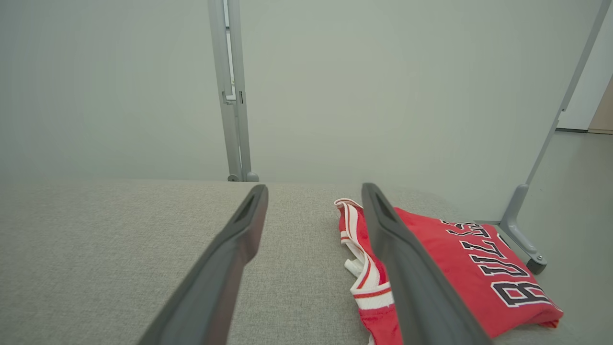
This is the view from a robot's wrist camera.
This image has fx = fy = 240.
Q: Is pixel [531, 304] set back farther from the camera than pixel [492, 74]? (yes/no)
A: No
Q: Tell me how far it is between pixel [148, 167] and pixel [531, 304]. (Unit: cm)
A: 88.5 cm
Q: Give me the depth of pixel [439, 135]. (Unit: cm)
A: 68.4 cm
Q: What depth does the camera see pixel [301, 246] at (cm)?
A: 29.9 cm
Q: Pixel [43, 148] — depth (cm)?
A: 69.2 cm
